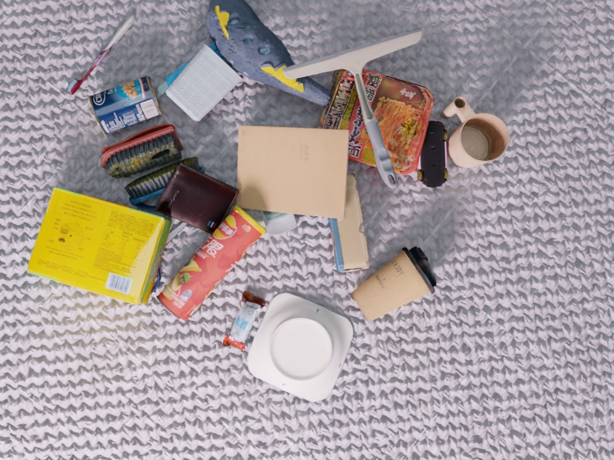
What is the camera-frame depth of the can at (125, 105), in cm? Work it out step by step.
Edge pixels: (94, 117), (156, 94)
True size parallel to the image plane ≈ 11.7 cm
Size in pixels = √((156 - 94)² + (117 - 94)²) = 66 px
Focal length ≈ 680 px
Depth = focal length · true size / size in pixels = 680 · 11.7 / 66 = 120.5 cm
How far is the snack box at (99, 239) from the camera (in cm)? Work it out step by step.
Edge pixels: (40, 228), (160, 264)
True size parallel to the image plane ≈ 21.9 cm
Size in pixels = √((160 - 40)² + (264 - 228)²) = 125 px
Depth = focal length · true size / size in pixels = 680 · 21.9 / 125 = 119.1 cm
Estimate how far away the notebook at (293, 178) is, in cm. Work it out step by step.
Edge pixels: (237, 170), (347, 170)
True size parallel to the image plane ≈ 19.1 cm
Size in pixels = 347 - 237 = 110 px
Depth = focal length · true size / size in pixels = 680 · 19.1 / 110 = 118.1 cm
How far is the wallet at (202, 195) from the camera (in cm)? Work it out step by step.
Edge pixels: (166, 186), (228, 214)
True size parallel to the image plane ≈ 12.0 cm
Size in pixels = √((228 - 166)² + (214 - 186)²) = 68 px
Depth = focal length · true size / size in pixels = 680 · 12.0 / 68 = 120.0 cm
